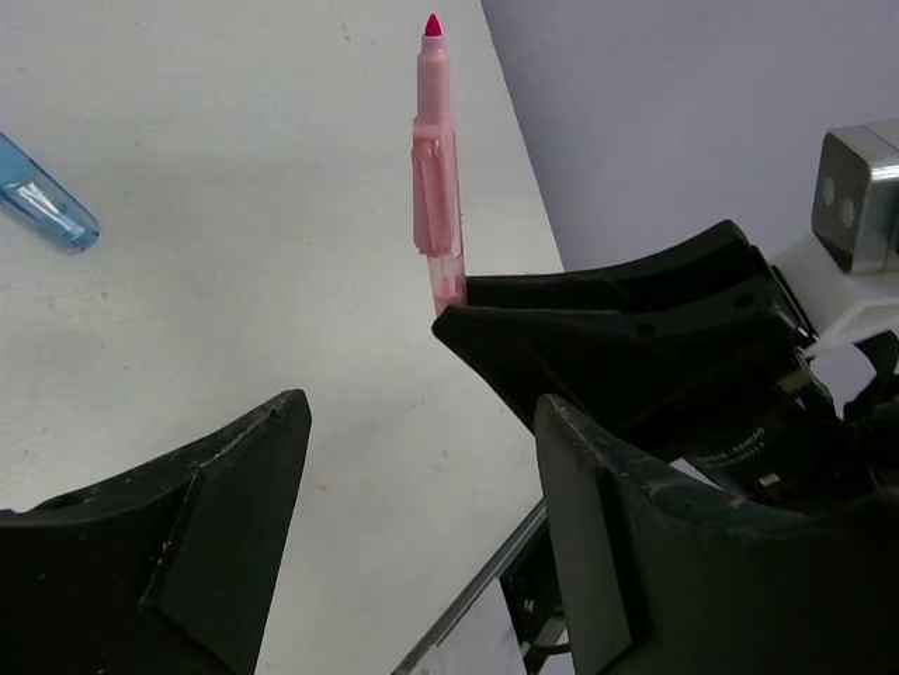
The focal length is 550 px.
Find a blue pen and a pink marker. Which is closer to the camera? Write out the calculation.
Blue pen: at (33, 196), depth ~ 25.5 cm
Pink marker: at (436, 168), depth ~ 18.5 cm
Depths: 18.5 < 25.5
Closer to the camera: pink marker
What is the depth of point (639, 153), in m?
0.680
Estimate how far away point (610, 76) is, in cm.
67.3
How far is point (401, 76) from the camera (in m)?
0.515
